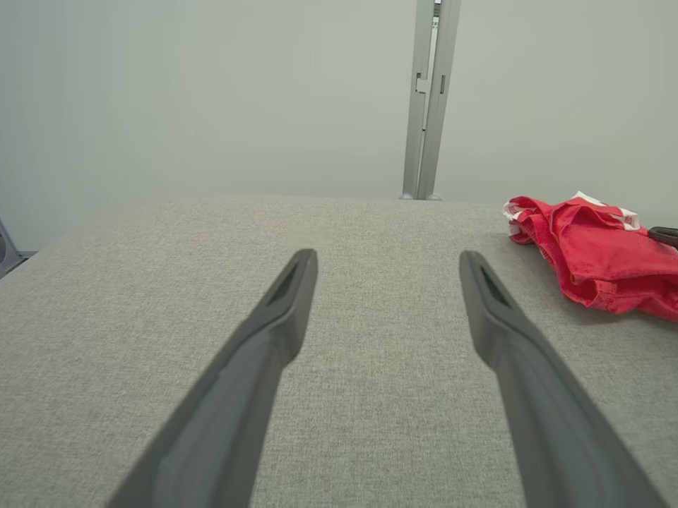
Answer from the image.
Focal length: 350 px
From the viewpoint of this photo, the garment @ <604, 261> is 25 centimeters away.
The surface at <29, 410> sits 23 centimeters from the camera.
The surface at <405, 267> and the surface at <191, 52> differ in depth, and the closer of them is the surface at <405, 267>.
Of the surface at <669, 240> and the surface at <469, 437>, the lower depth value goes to the surface at <469, 437>.
